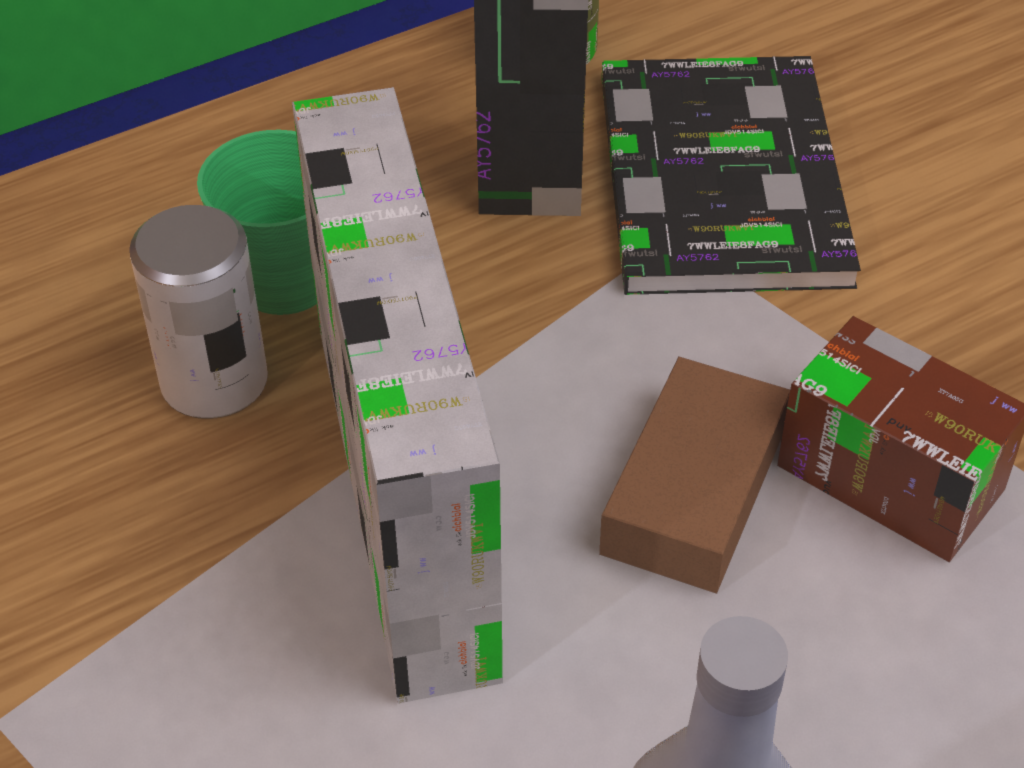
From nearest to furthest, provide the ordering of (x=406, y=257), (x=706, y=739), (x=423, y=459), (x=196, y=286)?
(x=706, y=739)
(x=423, y=459)
(x=406, y=257)
(x=196, y=286)

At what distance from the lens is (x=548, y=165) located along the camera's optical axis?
1.158 m

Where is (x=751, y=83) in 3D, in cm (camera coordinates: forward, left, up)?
(125.8, -17.1, 21.4)

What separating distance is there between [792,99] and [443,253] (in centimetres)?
28.0

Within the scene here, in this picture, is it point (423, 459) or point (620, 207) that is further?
point (620, 207)

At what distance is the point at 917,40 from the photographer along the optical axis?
1.319m

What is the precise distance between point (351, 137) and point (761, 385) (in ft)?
0.922

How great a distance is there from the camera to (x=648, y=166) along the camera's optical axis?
119.9cm

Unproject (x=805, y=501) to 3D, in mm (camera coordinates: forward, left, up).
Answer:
(1029, -171, -68)

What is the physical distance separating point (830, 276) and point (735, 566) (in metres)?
0.236

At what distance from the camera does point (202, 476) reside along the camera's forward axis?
1043mm

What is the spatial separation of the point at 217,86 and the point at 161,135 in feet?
4.331

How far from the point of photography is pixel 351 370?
84.6cm

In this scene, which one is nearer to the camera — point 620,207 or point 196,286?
point 196,286

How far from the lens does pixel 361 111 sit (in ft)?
3.193

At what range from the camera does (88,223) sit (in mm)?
1189

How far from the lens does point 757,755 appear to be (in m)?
0.631
